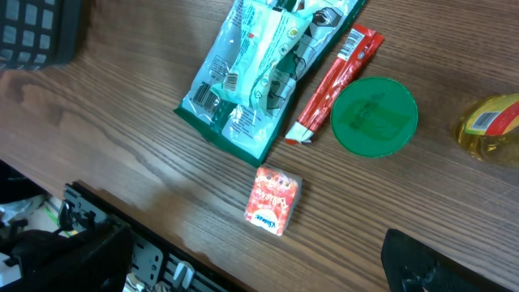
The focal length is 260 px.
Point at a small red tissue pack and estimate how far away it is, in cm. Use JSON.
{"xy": [274, 201], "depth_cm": 31.6}
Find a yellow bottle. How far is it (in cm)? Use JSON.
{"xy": [491, 126], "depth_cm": 19.0}
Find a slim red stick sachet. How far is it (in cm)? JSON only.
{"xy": [334, 83], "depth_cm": 28.7}
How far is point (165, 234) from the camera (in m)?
0.42
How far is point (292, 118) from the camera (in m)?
0.32
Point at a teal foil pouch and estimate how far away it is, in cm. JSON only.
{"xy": [259, 69], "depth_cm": 28.0}
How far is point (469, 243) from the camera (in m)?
0.27
